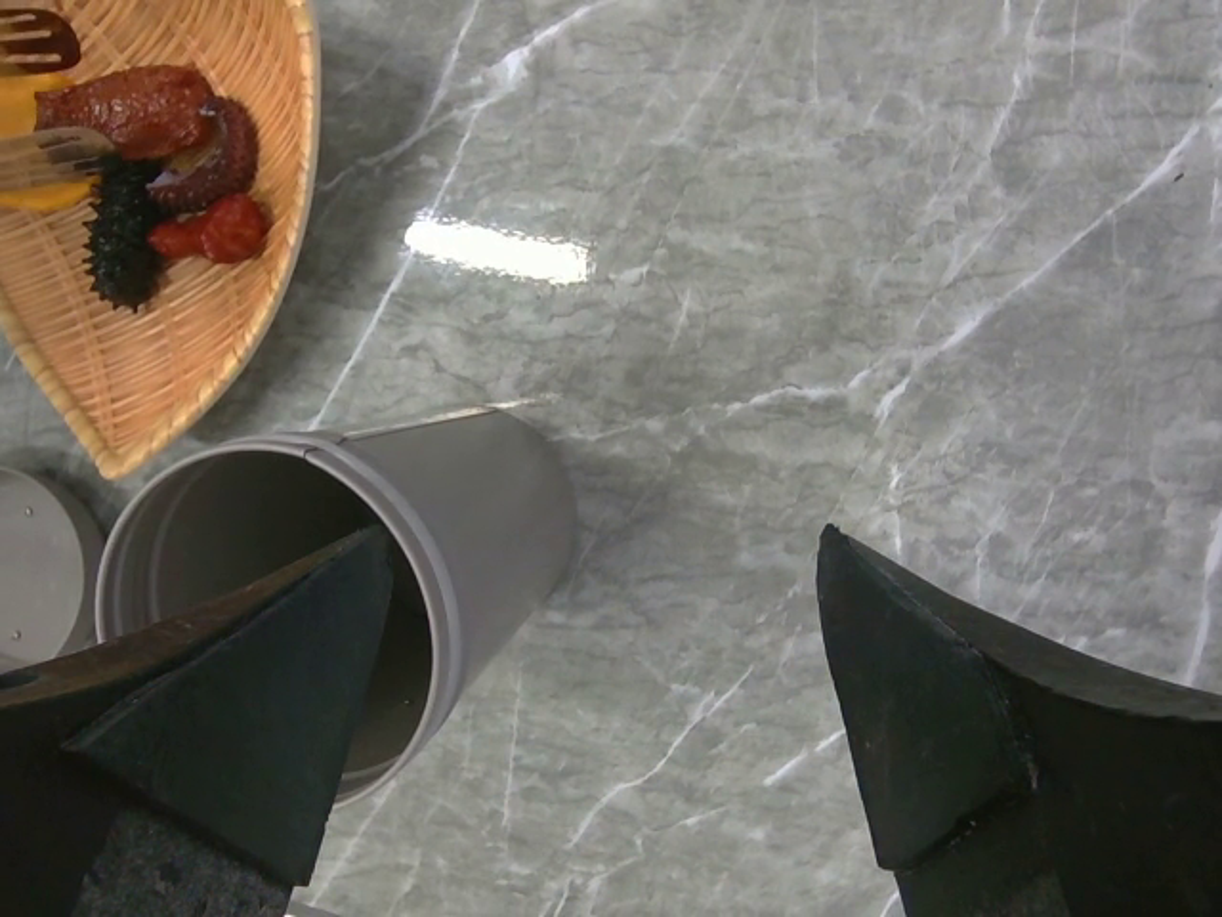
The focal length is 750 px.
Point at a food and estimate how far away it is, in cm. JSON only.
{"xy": [146, 106], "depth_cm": 31.9}
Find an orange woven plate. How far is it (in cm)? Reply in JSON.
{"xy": [128, 381], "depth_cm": 35.0}
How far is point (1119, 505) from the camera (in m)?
0.31
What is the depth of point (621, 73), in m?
0.32
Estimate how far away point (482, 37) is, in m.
0.33
